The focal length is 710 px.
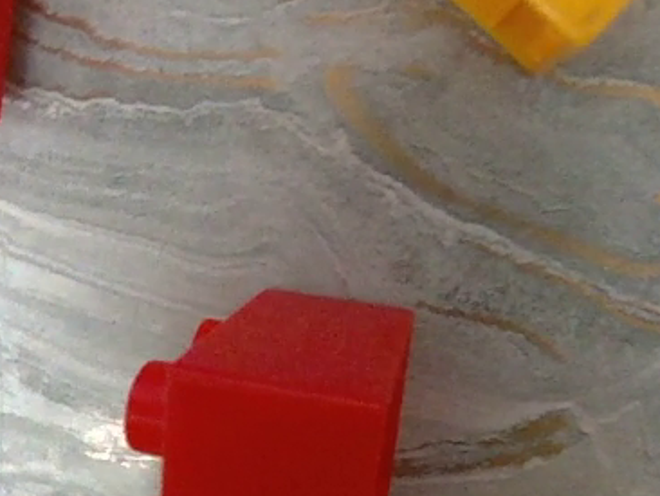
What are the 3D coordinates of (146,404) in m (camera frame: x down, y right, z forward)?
(0.014, -0.017, 0.063)

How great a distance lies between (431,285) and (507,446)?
0.02m

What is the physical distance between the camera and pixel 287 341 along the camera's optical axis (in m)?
0.07

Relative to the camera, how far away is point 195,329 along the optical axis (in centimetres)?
9.2

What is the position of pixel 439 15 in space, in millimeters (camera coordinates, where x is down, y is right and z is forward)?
(-26, 12, 81)

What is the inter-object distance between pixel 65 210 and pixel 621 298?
0.231ft

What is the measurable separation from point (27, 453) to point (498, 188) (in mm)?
76

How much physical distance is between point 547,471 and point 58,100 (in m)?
0.08

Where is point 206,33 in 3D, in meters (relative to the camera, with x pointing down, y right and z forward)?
(-0.026, -0.015, 0.086)

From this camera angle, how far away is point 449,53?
8.1 centimetres

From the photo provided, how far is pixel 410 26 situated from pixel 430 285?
30mm

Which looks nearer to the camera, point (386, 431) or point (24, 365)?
point (386, 431)

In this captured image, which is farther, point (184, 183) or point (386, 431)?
point (184, 183)

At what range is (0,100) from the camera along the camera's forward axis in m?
0.09

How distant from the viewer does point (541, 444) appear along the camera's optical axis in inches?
3.40

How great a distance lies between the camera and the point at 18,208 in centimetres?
9.4

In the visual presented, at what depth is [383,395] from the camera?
0.193 ft

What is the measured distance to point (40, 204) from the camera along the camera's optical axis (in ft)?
0.31

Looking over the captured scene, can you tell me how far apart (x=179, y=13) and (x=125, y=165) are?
2.0cm

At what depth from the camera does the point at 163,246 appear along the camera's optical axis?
0.09 metres
